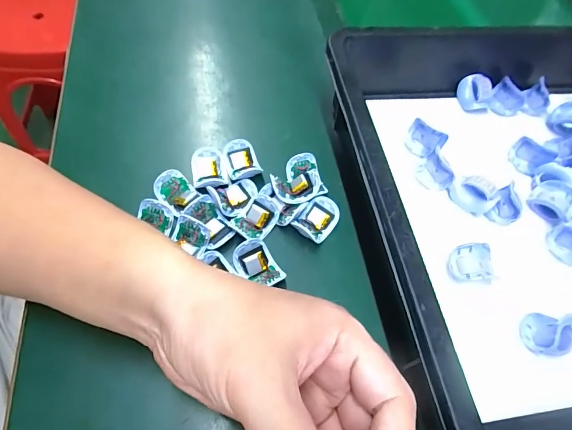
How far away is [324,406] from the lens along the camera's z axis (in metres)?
0.189

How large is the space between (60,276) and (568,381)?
1.170ft

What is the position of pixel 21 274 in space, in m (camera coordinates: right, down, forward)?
(-0.161, 0.036, 0.228)

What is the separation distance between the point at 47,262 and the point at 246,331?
0.129 metres

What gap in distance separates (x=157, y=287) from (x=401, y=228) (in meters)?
0.154

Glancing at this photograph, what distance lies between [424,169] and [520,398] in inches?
7.99

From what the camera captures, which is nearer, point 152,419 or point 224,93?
point 152,419

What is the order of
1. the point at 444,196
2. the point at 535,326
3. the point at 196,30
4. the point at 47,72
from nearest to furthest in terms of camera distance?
1. the point at 535,326
2. the point at 444,196
3. the point at 196,30
4. the point at 47,72

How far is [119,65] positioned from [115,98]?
5.4 centimetres

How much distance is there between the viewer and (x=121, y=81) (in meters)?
0.407

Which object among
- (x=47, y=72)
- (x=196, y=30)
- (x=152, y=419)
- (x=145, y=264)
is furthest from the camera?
(x=47, y=72)

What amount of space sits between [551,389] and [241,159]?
0.308m

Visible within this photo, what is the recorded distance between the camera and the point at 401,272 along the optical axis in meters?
0.232

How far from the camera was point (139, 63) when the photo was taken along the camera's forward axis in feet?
1.412

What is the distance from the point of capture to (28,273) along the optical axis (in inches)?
8.81

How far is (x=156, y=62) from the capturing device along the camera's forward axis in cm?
43.4

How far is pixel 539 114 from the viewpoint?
0.424 m

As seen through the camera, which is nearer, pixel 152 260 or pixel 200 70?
pixel 152 260

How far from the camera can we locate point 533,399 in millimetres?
268

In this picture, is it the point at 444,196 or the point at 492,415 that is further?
the point at 444,196

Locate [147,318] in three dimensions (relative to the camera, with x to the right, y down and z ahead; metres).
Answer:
(-0.071, 0.053, 0.192)

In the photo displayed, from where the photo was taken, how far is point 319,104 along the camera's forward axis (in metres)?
0.421

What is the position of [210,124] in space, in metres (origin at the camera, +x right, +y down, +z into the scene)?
(-0.076, -0.092, 0.380)
